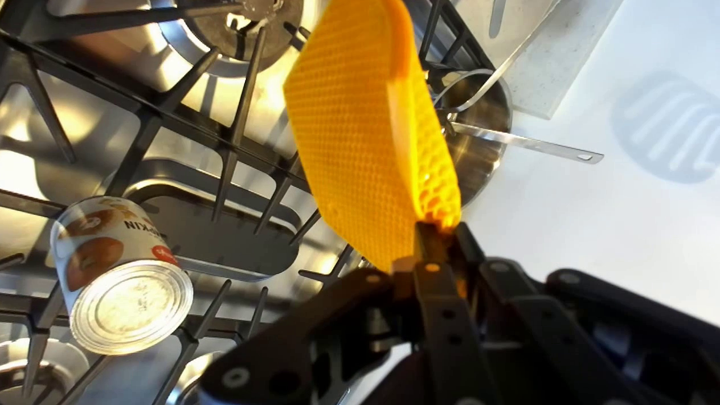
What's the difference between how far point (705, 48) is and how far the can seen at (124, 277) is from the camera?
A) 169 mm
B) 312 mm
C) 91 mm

B

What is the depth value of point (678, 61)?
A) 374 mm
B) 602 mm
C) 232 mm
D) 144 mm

B

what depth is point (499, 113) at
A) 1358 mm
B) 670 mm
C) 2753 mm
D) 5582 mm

B

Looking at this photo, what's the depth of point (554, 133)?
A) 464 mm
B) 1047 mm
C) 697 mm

C

